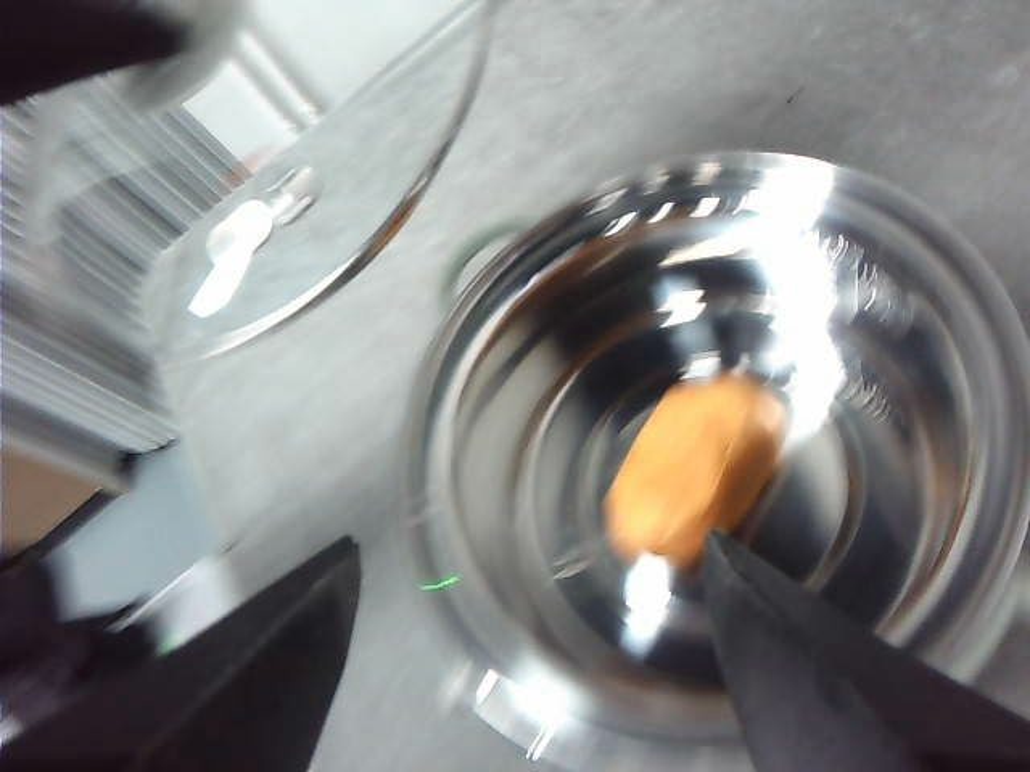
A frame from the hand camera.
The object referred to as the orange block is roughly 9 cm long.
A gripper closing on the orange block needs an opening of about 6 cm.
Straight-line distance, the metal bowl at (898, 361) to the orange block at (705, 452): 8 cm.
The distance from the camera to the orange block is 30 cm.
